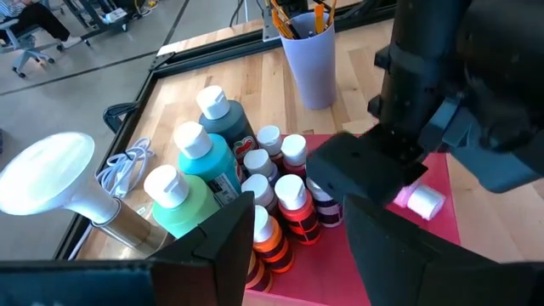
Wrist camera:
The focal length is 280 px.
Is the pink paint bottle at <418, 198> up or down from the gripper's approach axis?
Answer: Down
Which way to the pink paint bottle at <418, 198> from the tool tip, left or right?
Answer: Right
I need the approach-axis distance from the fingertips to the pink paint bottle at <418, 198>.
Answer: 12.4 cm
